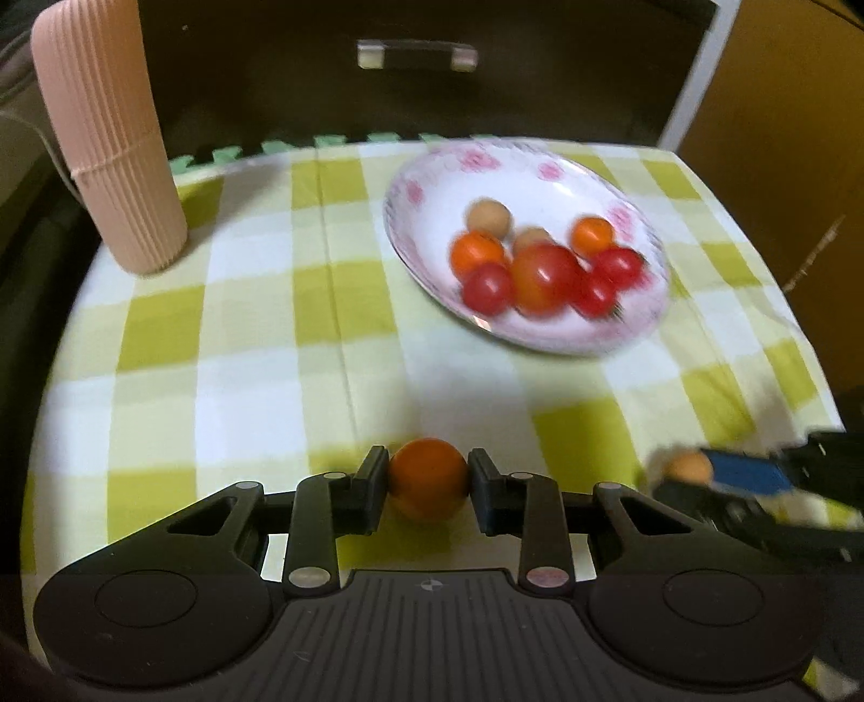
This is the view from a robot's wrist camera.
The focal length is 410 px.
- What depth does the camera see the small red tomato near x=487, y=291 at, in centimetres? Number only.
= 18.9
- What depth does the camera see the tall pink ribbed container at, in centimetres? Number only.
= 17.3
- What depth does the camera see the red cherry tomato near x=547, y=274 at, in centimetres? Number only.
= 19.2
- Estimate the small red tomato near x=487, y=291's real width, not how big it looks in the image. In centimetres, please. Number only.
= 2.6
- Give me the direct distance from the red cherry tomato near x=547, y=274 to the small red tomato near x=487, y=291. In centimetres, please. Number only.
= 3.3
